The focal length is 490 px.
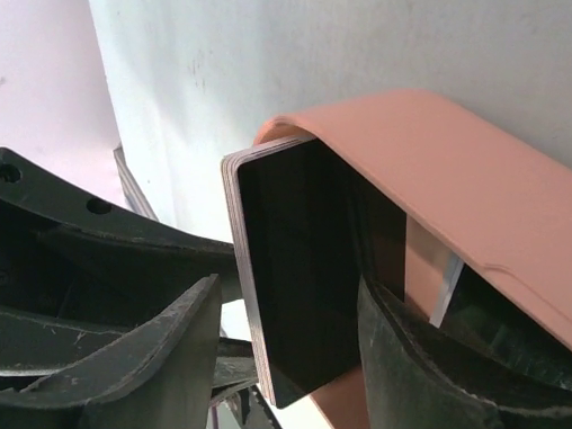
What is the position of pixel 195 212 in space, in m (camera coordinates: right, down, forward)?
(-0.075, -0.002, 0.403)

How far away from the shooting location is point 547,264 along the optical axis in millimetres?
77

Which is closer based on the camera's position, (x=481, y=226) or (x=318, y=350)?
(x=481, y=226)

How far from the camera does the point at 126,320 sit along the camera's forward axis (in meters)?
0.20

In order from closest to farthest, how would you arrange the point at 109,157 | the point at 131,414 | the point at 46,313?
the point at 131,414 < the point at 46,313 < the point at 109,157

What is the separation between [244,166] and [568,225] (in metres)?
0.07

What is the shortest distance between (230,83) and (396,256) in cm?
14.2

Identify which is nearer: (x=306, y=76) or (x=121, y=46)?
(x=306, y=76)

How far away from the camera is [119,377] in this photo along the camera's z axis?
0.07m

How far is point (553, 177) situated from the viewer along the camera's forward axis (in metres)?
0.10

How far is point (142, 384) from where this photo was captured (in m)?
0.07

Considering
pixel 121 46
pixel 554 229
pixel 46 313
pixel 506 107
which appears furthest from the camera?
pixel 121 46

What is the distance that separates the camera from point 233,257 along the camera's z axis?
0.578 feet

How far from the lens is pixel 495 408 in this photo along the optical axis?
5.0 cm

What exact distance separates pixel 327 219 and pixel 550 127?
6.1 centimetres

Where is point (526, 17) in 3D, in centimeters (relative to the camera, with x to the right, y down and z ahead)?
(5.0, -4.1, 10.1)

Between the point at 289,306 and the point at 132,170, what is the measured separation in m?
0.52

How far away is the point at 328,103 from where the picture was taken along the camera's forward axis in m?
0.18

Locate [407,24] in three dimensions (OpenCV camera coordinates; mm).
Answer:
(33, -51, 131)

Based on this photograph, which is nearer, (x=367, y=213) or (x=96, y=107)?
(x=367, y=213)

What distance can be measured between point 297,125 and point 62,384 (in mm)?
76

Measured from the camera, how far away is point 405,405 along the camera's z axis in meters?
0.09

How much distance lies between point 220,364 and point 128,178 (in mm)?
547
